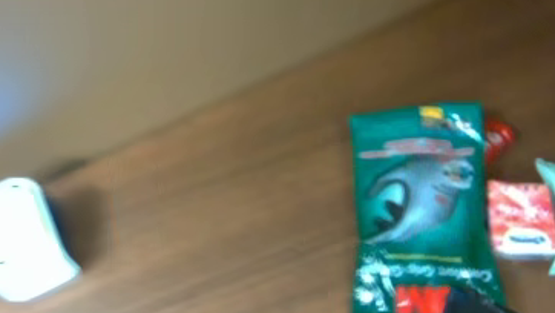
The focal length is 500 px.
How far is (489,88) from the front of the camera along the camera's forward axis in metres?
0.641

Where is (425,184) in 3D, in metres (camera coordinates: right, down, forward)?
(0.153, 0.029, 0.559)

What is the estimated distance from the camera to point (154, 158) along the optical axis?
2.176 feet

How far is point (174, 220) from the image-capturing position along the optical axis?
0.612 m

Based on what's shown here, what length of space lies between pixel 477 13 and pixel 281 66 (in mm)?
270

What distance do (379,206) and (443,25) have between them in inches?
11.47

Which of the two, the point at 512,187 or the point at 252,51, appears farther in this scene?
the point at 252,51

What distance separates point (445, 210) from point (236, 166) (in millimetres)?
245

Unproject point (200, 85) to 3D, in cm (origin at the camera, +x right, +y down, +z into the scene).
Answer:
(-10.4, -9.5, 65.1)

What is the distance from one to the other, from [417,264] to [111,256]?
0.350 m

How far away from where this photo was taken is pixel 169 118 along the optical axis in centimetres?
67.9

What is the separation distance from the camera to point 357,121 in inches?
24.45

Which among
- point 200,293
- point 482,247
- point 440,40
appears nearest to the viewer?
point 482,247

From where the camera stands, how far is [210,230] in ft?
1.963

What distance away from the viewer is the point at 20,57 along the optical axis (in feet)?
1.614

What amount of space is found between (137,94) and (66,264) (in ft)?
0.736

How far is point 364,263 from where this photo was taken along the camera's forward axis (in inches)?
21.22

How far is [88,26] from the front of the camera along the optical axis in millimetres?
500

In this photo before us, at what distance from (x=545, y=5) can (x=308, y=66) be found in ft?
1.017

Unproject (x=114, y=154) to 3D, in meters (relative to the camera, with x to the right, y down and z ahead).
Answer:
(-0.230, -0.003, 0.676)

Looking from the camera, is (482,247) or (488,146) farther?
(488,146)

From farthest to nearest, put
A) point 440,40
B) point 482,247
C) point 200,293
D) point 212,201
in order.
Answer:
point 440,40 → point 212,201 → point 200,293 → point 482,247

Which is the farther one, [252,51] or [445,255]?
[252,51]
